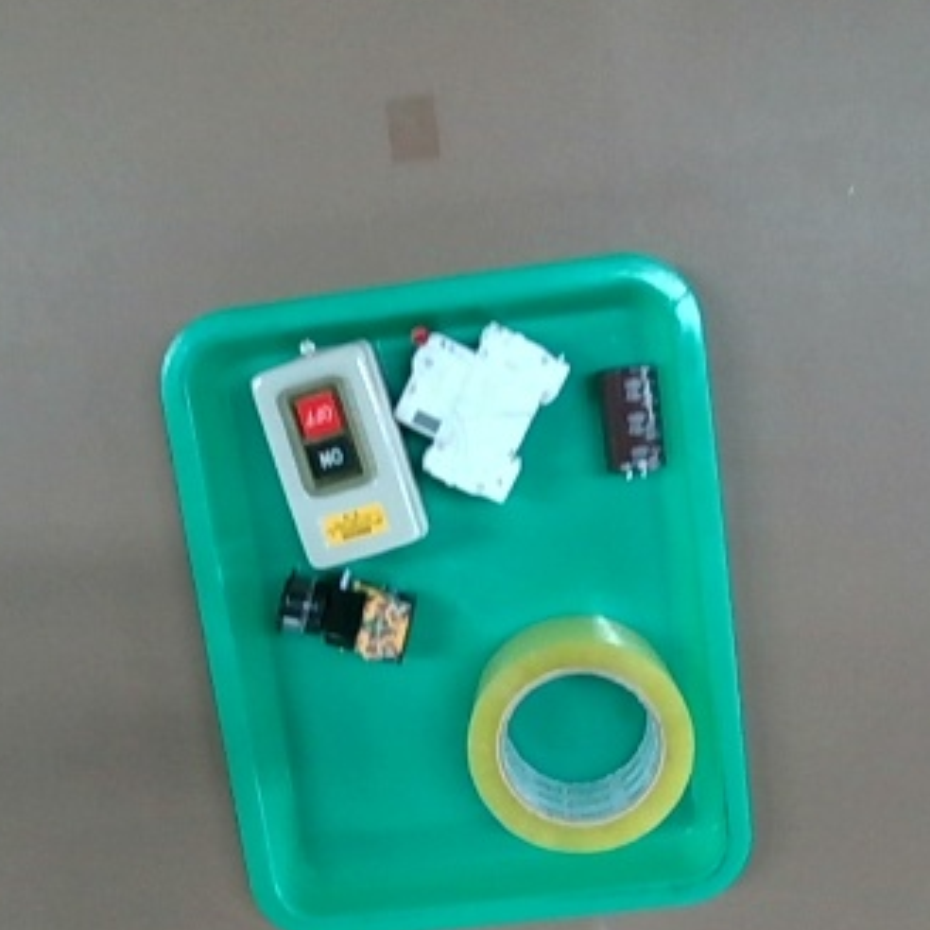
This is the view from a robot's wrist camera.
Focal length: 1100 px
Comparing the real sizes of the green tray at x=372, y=837 and the tape, the larger is the green tray.
Moving the tape over to the green tray at x=372, y=837 requires a horizontal shift in the frame to the left.
